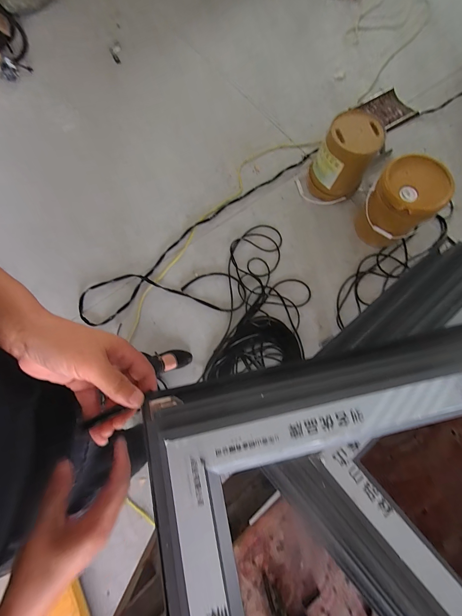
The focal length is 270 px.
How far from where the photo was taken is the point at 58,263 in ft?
5.495

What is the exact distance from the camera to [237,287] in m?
1.447

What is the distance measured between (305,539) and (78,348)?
56.0cm

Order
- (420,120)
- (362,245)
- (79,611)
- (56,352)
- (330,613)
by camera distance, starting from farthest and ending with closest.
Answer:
(420,120), (362,245), (79,611), (330,613), (56,352)

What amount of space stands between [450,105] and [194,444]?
245.6 centimetres

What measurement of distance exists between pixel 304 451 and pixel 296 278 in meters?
1.315

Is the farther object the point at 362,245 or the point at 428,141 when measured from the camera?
the point at 428,141

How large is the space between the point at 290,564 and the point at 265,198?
1551 millimetres

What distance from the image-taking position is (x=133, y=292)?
141.8 centimetres

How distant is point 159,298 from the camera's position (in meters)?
1.413

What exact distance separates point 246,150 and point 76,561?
74.12 inches

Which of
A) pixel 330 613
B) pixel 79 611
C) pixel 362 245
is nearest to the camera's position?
pixel 330 613

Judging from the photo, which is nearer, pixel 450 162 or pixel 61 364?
pixel 61 364

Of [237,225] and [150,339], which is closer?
[150,339]

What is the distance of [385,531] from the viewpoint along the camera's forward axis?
25.4 cm

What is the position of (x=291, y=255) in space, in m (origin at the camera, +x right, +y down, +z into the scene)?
(0.341, -0.296, 1.506)

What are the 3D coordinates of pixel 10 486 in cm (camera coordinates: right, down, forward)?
(-21.9, 17.8, 26.8)

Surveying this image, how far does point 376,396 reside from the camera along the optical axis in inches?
8.46

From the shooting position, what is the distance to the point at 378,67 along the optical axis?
1.868 m

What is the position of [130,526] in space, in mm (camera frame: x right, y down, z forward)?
(-417, 908, 1119)

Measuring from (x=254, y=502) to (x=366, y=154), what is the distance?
1.445 meters

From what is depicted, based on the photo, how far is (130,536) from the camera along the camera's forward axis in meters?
1.104

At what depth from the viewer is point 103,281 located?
141.4cm
